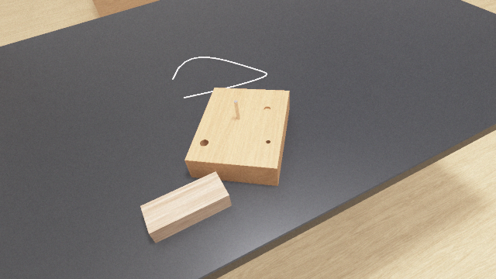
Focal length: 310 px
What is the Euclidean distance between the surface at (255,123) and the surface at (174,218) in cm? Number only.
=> 22
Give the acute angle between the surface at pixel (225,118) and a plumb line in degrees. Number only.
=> 90
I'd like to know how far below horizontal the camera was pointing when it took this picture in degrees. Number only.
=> 47
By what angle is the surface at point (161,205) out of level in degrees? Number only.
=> 0
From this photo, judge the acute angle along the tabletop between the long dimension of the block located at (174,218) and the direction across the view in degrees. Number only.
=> 27
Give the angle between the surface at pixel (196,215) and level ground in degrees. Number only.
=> 89
